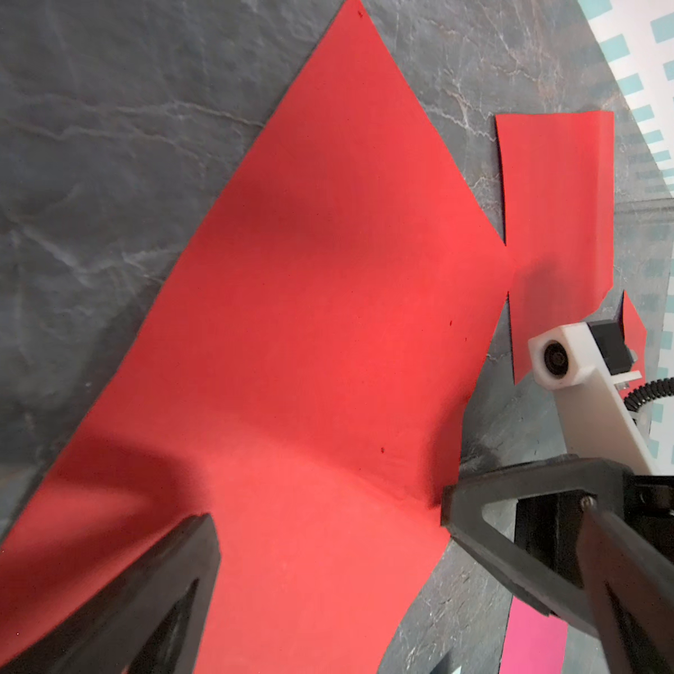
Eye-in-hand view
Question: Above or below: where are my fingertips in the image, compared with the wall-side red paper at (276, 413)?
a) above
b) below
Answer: b

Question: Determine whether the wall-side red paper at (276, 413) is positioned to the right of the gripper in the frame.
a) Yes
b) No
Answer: b

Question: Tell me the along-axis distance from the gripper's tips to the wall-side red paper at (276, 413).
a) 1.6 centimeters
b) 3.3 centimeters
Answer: b

